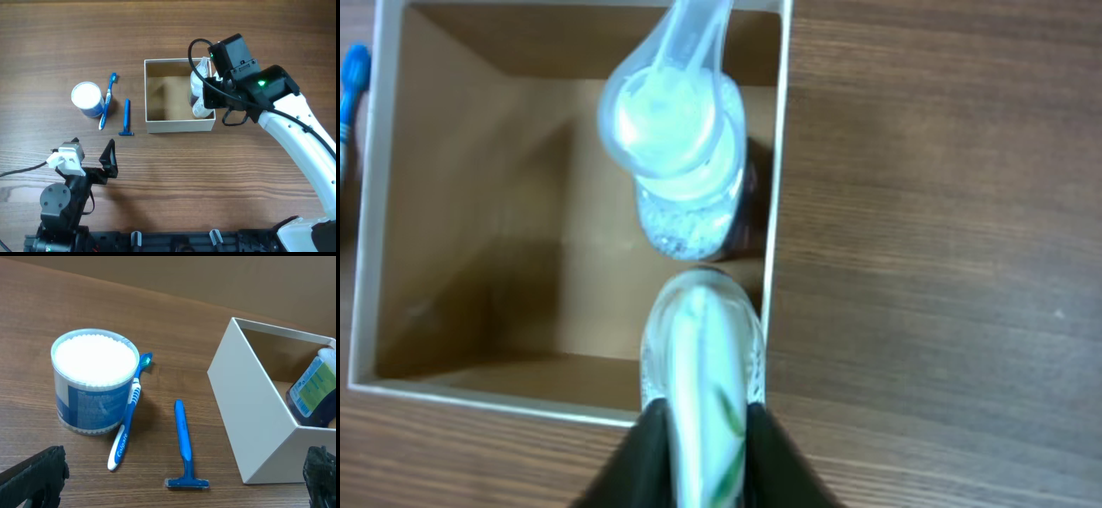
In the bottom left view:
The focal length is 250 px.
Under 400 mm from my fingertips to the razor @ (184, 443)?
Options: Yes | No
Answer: Yes
